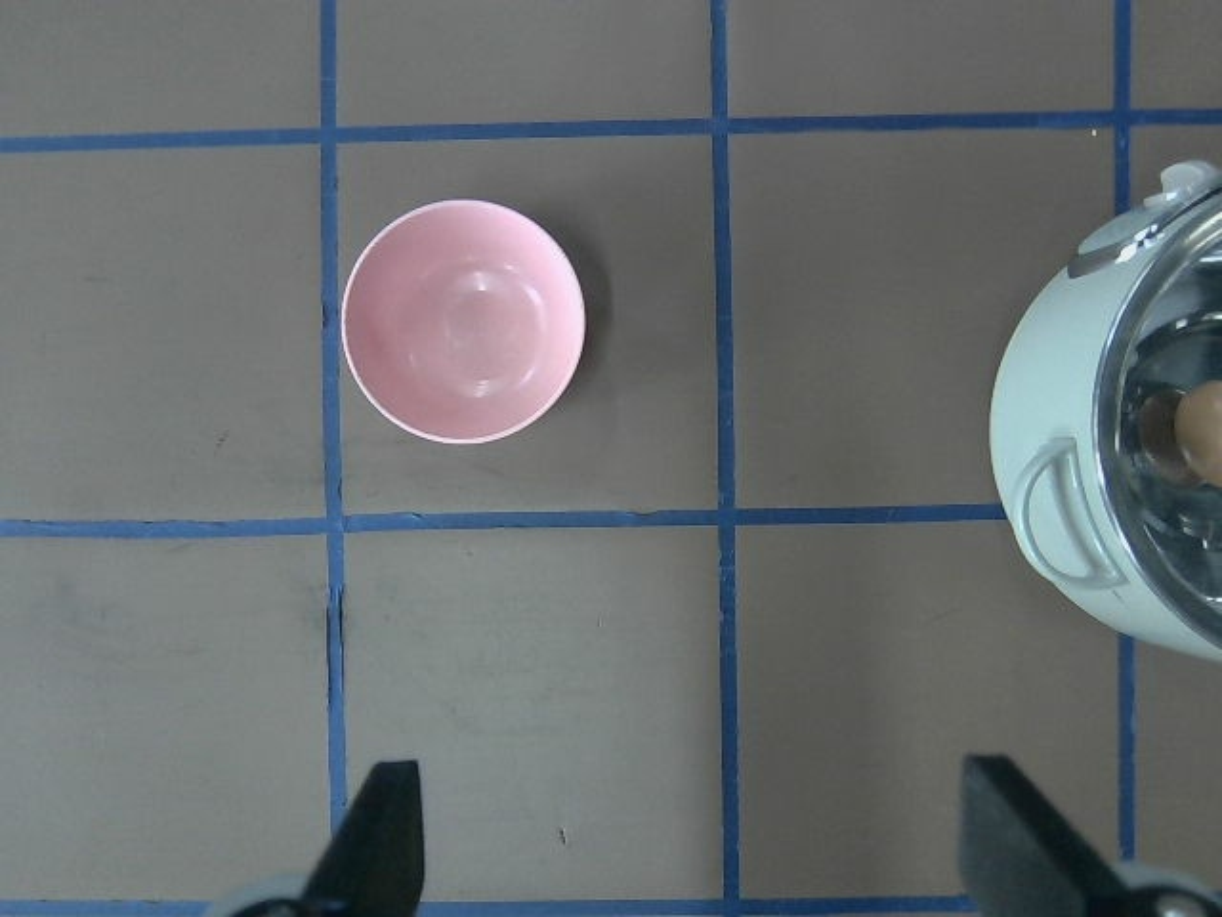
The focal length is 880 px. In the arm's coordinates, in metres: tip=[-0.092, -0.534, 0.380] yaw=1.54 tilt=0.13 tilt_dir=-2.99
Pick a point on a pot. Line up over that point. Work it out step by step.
Pot: at (1104, 421)
Spot straight below the gripper: (652, 567)
Error right in the image ≈ 0.204 m
Error up in the image ≈ 0.078 m
Image right, in the arm's axes = (cos(yaw), sin(yaw)) = (cos(1.54), sin(1.54)) = (0.031, 1.000)
Image up, in the arm's axes = (-sin(yaw), cos(yaw)) = (-1.000, 0.031)
Move = error right * image right + error up * image up = 0.204 * (0.031, 1.000) + 0.078 * (-1.000, 0.031) = (-0.072, 0.206) m
New position = tip + move = (-0.092, -0.534) + (-0.072, 0.206) = (-0.164, -0.328) m
Length of the move = sqrt((-0.072)^2 + 0.206^2) = 0.218 m
Lined up to begin with (within 0.02 m)? 0.218 >= 0.02, so no
